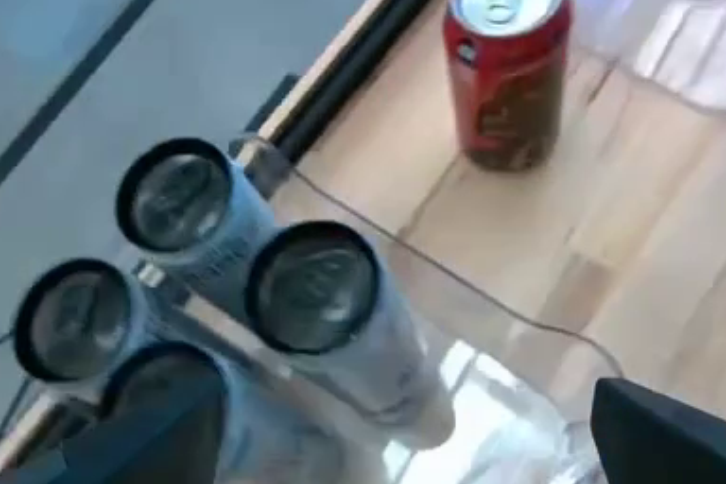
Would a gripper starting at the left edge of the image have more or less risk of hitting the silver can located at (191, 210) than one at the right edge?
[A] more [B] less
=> A
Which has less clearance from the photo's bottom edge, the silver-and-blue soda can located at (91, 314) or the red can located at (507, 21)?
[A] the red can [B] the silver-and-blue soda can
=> B
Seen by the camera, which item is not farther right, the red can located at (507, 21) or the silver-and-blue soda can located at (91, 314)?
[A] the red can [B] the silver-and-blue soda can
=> B
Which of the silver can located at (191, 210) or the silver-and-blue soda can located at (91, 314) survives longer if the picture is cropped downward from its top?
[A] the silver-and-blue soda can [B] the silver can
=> A
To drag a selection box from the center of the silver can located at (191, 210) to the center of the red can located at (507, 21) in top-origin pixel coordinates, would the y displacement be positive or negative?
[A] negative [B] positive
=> A
